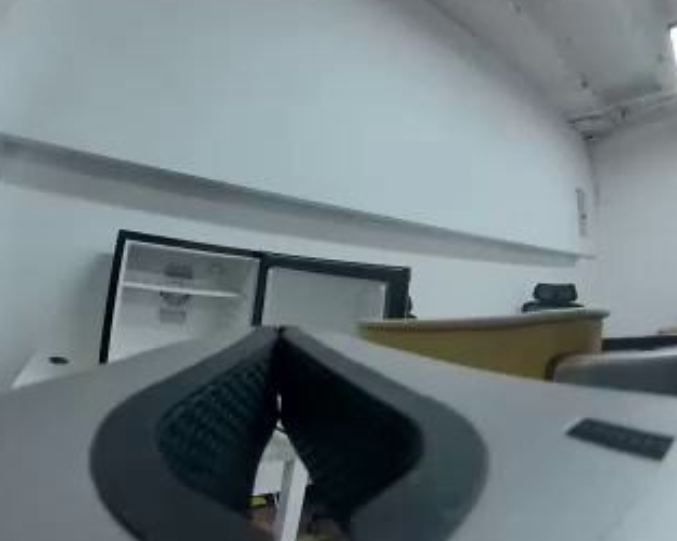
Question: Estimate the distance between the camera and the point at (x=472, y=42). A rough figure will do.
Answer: 2154mm

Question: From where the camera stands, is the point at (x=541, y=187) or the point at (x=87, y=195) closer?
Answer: the point at (x=87, y=195)

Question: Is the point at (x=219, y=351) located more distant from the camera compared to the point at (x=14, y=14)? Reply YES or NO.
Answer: NO

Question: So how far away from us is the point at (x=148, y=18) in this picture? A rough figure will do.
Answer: 833mm

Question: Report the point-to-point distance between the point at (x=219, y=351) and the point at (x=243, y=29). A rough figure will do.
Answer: 1462mm

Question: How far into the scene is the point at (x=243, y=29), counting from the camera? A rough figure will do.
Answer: 1075mm

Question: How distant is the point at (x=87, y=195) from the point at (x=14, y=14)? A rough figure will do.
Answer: 685mm

